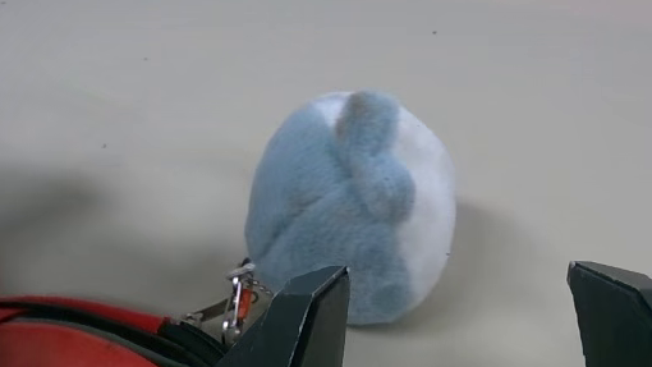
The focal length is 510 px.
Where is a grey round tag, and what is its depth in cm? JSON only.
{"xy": [350, 210], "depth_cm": 14.1}
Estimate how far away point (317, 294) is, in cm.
8.1
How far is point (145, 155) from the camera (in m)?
0.270
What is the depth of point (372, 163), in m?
0.135
